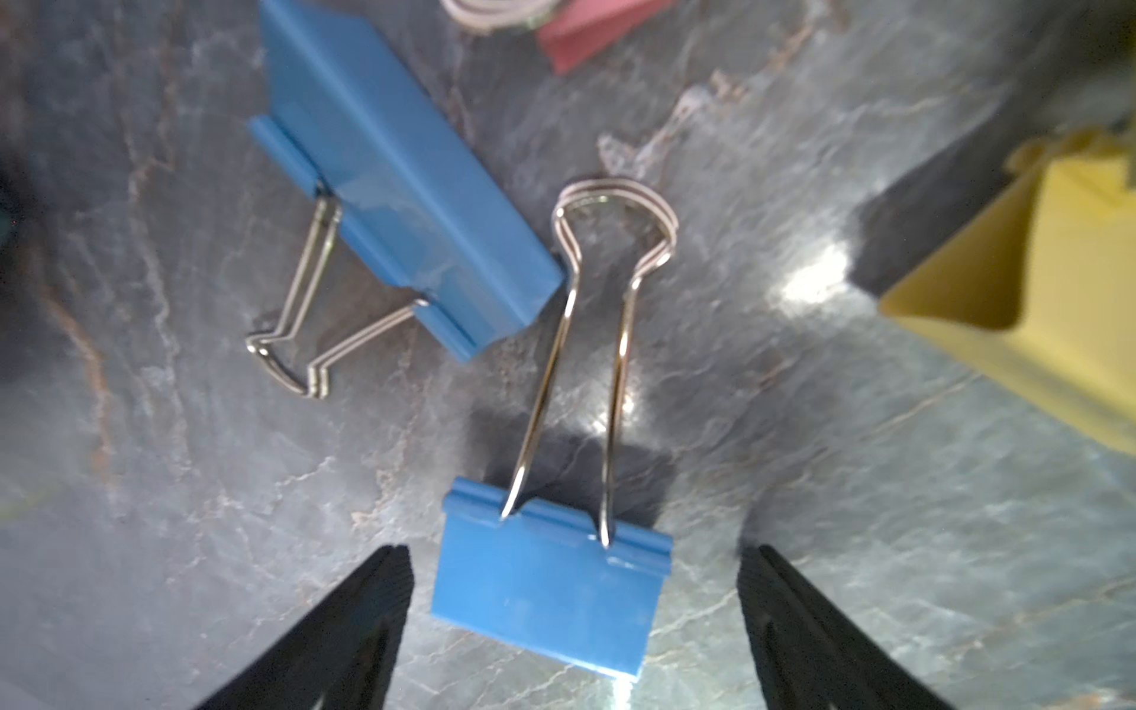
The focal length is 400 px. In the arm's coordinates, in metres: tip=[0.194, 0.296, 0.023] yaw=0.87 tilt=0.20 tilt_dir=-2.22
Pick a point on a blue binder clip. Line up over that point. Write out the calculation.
Blue binder clip: at (546, 595)
Spot straight below the gripper: (573, 573)
Gap right in the image ≈ -0.004 m
Gap up in the image ≈ 0.000 m
Image right, in the arm's axes = (cos(yaw), sin(yaw)) = (cos(0.87), sin(0.87)) = (0.645, 0.764)
Image up, in the arm's axes = (-sin(yaw), cos(yaw)) = (-0.764, 0.645)
Move = gap right × image right + gap up × image up = -0.004 × (0.645, 0.764) + 0.000 × (-0.764, 0.645) = (-0.003, -0.003) m
New position = tip + move = (0.194, 0.296) + (-0.003, -0.003) = (0.191, 0.293) m
Length of the move = √((-0.003)² + (-0.003)²) = 0.004 m
Lined up to begin with (within 0.02 m)? 0.004 < 0.02, so yes
